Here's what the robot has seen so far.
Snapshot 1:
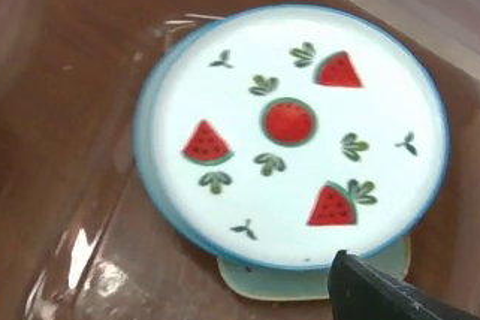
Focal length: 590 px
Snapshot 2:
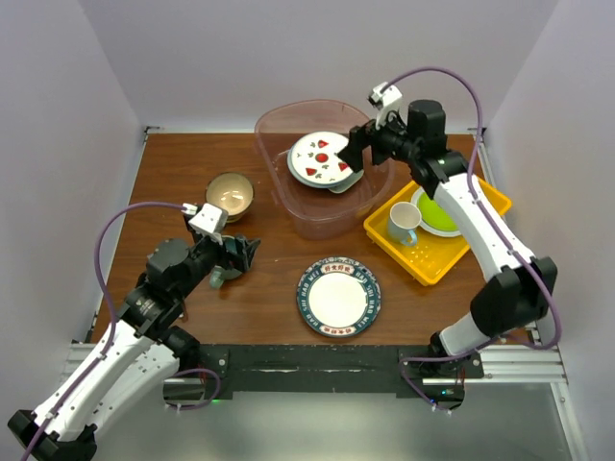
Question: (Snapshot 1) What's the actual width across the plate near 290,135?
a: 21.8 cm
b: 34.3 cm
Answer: a

